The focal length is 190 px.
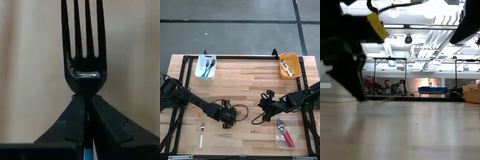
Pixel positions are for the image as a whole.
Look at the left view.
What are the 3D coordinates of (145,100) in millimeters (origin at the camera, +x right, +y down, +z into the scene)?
(39, 12, 116)

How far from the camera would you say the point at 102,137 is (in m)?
0.077

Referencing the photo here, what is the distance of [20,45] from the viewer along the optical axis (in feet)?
0.418

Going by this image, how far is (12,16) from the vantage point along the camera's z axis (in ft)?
0.423

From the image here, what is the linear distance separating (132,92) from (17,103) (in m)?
0.076

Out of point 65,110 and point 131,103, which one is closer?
point 65,110

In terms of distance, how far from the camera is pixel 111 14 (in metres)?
0.119

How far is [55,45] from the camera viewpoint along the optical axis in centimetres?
12.4

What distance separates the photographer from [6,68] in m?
0.128

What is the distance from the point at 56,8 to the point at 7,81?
6.0 cm

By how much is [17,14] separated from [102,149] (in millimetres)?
104

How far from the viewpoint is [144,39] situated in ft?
0.382

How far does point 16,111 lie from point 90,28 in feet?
0.241

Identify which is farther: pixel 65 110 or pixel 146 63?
pixel 146 63

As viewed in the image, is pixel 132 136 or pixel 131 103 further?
pixel 131 103

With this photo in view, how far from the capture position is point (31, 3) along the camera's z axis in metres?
0.127

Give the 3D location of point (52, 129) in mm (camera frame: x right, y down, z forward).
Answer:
(-10, 17, 66)
